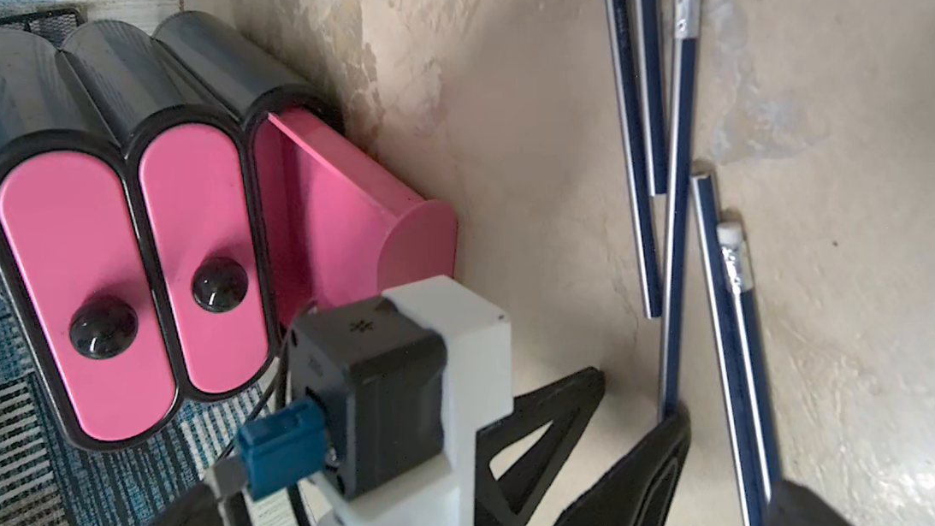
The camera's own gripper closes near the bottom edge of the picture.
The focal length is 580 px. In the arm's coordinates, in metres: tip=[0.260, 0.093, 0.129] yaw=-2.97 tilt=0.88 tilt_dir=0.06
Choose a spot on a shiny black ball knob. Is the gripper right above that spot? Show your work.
Shiny black ball knob: pixel (102, 323)
Where the gripper would land: (818, 284)
Gap right in the image ≈ -0.276 m
Gap up in the image ≈ -0.088 m
Image right, in the arm's axes = (cos(yaw), sin(yaw)) = (cos(-2.97), sin(-2.97)) = (-0.985, -0.171)
Image up, in the arm's axes = (-sin(yaw), cos(yaw)) = (0.171, -0.985)
Move = gap right × image right + gap up × image up = -0.276 × (-0.985, -0.171) + (-0.088) × (0.171, -0.985) = (0.257, 0.134) m
Target = tip + move = (0.260, 0.093) + (0.257, 0.134) = (0.517, 0.227) m
Distance to move = √(0.257² + 0.134²) = 0.290 m
Lined up (within 0.02 m)? 0.290 ≥ 0.02, so no
